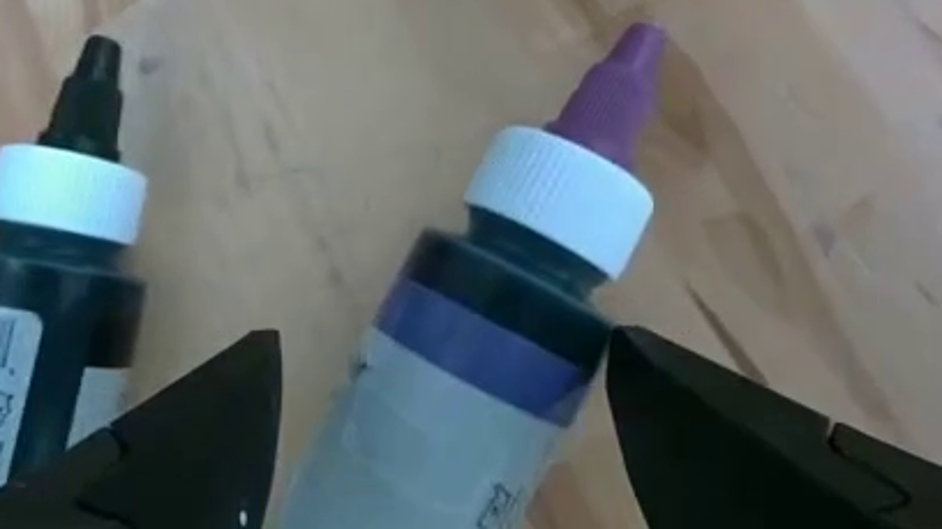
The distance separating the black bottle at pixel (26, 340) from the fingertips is 0.072 m.
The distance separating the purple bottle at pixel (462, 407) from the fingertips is 0.008 m.
